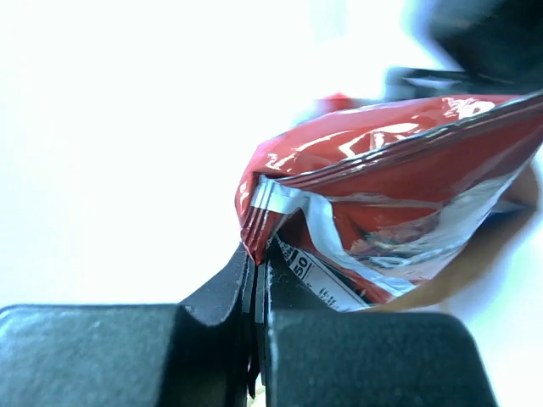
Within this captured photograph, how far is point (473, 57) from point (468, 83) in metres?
0.025

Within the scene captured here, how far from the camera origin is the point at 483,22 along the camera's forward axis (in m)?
0.167

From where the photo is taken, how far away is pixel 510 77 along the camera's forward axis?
18.6 cm

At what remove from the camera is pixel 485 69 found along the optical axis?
18.7cm

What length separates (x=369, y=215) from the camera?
112mm

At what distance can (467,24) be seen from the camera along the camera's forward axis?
17.0 centimetres

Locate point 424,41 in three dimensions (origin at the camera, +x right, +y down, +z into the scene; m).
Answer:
(0.085, -0.096, 0.189)

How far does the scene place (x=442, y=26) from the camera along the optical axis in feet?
0.580

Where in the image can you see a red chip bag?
(382, 170)

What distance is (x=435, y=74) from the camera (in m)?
0.227

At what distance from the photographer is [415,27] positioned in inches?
7.61

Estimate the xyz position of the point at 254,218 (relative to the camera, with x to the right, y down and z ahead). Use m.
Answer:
(-0.007, 0.004, 0.108)
